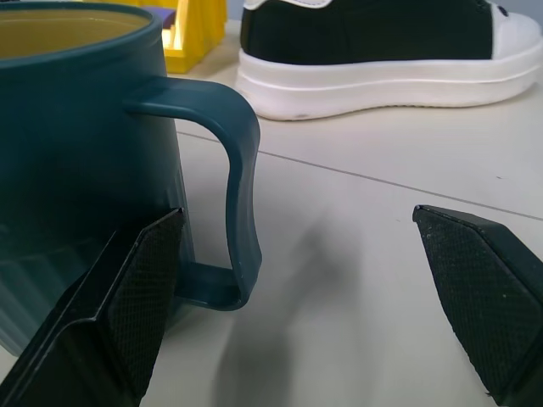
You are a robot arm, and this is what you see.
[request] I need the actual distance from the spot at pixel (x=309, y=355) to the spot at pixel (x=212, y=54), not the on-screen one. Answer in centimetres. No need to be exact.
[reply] roughly 35 centimetres
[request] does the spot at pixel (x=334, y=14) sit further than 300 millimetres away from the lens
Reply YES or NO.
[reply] NO
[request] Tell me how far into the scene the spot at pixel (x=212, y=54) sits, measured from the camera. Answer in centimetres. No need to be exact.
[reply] Depth: 38 centimetres.
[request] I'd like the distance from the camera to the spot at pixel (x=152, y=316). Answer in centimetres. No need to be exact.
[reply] About 7 centimetres.
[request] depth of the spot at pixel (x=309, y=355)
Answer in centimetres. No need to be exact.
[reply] I'd say 12 centimetres.
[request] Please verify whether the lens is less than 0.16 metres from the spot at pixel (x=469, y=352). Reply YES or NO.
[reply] YES
